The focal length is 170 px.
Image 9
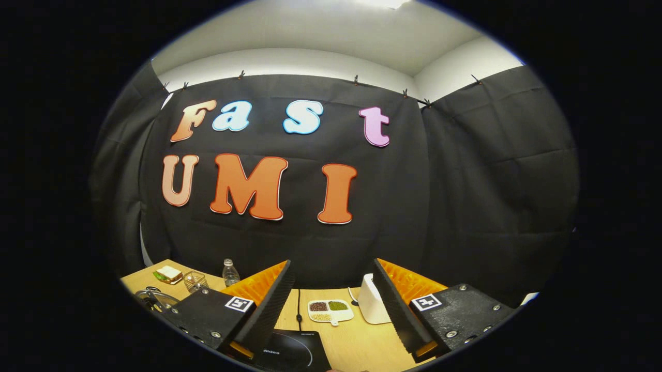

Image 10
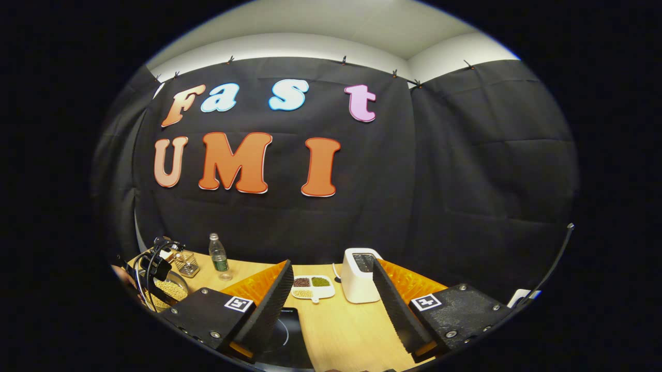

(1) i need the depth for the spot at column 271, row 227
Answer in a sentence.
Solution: Seen from the camera, the spot at column 271, row 227 lies at a depth of 69 centimetres.
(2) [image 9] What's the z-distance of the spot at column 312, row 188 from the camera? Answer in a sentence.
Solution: In camera coordinates, the spot at column 312, row 188 has a depth of 71 centimetres.
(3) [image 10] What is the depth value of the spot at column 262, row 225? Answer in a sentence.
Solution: Along the camera's viewing axis, the spot at column 262, row 225 is 68 centimetres out.
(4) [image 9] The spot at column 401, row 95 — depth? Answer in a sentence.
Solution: Seen from the camera, the spot at column 401, row 95 lies at a depth of 93 centimetres.
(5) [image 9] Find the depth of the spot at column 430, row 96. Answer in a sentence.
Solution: The spot at column 430, row 96 lies at roughly 151 centimetres from the camera.
